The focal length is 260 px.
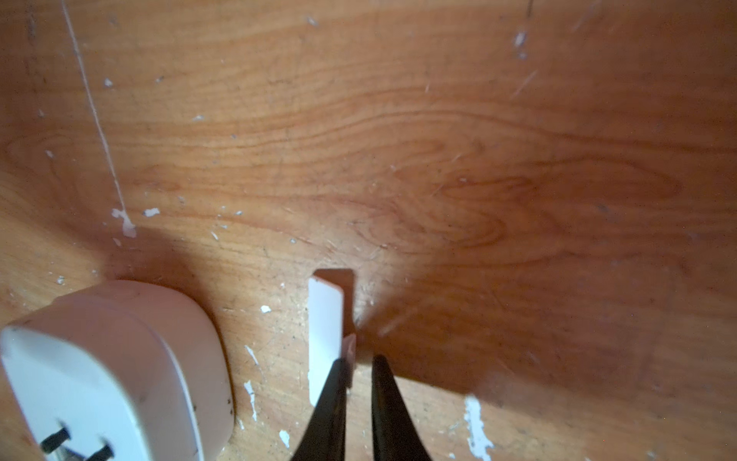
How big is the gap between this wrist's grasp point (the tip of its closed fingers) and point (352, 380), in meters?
0.02

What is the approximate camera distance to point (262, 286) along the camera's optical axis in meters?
0.11

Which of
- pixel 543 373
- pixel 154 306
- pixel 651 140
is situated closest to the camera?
pixel 651 140

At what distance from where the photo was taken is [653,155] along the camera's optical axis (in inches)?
2.48

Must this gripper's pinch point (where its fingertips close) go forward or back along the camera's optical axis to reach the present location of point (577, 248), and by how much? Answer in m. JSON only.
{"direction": "back", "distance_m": 0.023}

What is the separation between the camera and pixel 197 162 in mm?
108

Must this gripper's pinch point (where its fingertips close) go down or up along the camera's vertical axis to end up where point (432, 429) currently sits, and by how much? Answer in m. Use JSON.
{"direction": "down", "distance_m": 0.024}

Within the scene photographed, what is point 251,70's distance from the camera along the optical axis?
0.09 m

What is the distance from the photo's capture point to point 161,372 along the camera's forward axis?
0.340 feet

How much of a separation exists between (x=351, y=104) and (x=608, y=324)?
97mm

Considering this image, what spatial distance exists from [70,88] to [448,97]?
0.17 meters

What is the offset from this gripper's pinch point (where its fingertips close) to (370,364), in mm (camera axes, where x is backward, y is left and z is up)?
(-9, -3, -1)

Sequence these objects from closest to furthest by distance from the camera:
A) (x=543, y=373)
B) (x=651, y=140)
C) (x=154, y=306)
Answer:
(x=651, y=140), (x=543, y=373), (x=154, y=306)

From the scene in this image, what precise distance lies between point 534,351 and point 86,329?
16.3 cm

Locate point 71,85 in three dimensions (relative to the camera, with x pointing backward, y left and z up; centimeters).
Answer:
(-12.1, 13.6, 6.1)

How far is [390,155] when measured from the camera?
83 millimetres

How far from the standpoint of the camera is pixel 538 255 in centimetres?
7.6

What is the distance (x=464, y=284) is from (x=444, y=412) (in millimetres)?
50

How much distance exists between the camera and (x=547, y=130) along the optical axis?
0.07 m

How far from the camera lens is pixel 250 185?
10.2cm

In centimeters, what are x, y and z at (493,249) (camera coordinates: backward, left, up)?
(-7.9, -4.1, -0.7)

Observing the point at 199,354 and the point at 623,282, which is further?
the point at 199,354

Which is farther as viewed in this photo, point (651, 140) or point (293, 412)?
point (293, 412)

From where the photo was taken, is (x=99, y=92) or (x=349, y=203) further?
(x=99, y=92)

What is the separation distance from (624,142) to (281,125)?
9.9 cm

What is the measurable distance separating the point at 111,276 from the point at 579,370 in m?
0.22

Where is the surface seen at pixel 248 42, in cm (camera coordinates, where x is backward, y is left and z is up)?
(-8.9, 3.9, 5.9)
